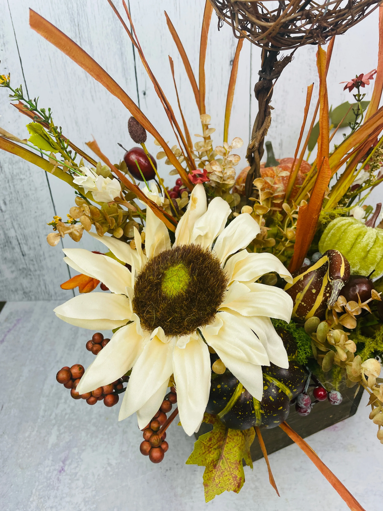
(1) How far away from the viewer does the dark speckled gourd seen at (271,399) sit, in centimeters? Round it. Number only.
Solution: 39
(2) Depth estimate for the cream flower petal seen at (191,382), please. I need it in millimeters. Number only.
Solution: 351
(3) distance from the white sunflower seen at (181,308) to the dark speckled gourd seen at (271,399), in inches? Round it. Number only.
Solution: 4
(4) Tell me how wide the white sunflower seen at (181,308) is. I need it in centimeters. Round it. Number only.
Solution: 18
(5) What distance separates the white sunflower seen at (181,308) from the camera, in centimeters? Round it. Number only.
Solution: 37
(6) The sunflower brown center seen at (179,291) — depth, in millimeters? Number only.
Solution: 381
